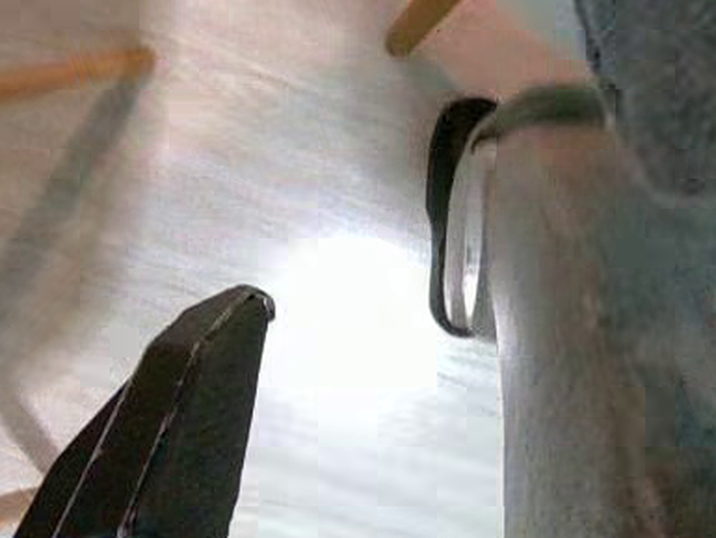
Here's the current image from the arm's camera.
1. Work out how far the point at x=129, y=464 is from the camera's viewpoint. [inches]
About 3.0 in
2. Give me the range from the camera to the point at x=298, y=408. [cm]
About 65.9 cm
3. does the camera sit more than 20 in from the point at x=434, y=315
Yes
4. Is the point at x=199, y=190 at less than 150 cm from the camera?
Yes
